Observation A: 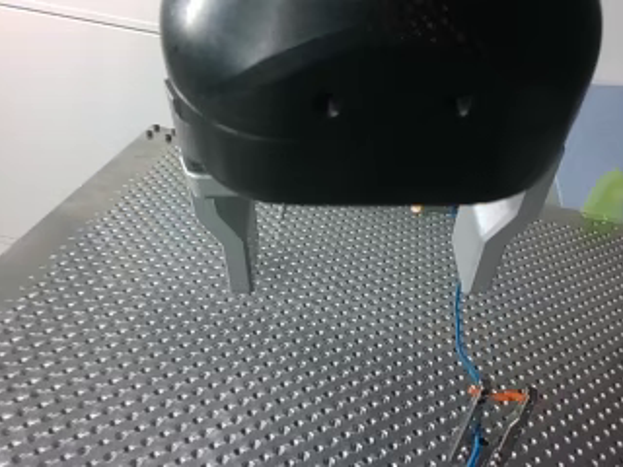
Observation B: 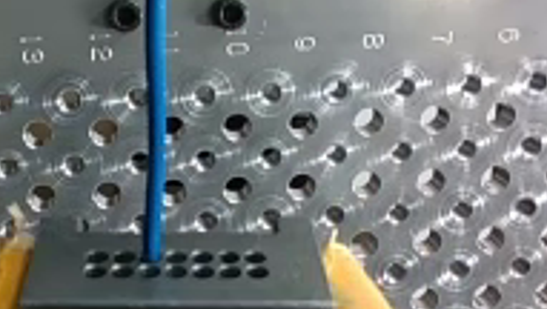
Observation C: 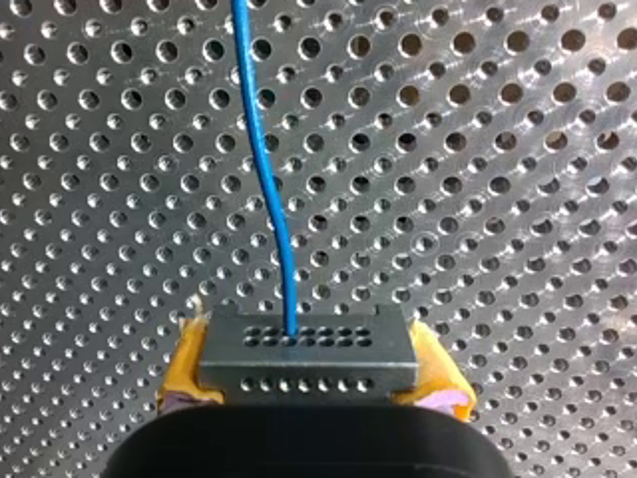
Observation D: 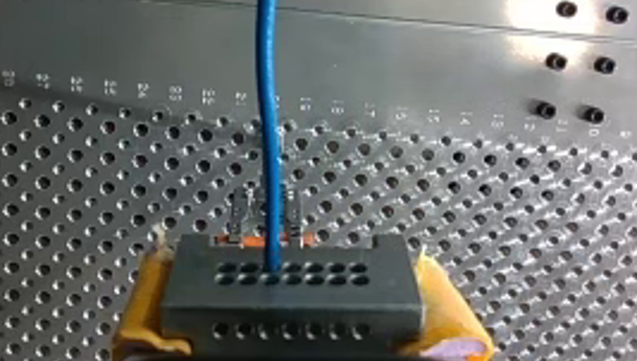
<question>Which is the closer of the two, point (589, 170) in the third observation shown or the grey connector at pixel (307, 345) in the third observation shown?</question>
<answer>The grey connector at pixel (307, 345) in the third observation shown</answer>
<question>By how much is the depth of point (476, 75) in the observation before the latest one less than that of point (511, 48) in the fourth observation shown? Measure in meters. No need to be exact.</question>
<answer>0.19m</answer>
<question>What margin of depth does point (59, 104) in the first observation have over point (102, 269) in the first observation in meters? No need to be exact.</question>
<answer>0.89m</answer>
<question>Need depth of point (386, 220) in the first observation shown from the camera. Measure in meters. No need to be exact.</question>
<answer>0.81m</answer>
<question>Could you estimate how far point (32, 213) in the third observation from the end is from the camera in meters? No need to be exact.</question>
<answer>0.26m</answer>
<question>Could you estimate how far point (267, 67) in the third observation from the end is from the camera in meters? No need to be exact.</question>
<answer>0.26m</answer>
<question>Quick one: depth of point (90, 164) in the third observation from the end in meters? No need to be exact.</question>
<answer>0.25m</answer>
